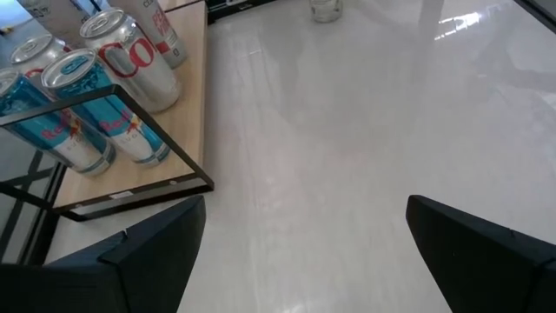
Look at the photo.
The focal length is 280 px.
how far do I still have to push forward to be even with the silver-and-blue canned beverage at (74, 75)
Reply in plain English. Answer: In the gripper's forward direction, the gap from the tips to the silver-and-blue canned beverage at (74, 75) measures 15.5 centimetres.
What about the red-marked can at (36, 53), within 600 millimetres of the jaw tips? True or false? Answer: True
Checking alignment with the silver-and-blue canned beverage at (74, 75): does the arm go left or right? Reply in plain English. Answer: To bring the tool in line with the silver-and-blue canned beverage at (74, 75), nudge it left.
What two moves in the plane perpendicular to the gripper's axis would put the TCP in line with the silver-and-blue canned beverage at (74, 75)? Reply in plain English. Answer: Aligning the claw with the silver-and-blue canned beverage at (74, 75) in the gripper frame takes 19.0 centimetres left and 4.1 centimetres up.
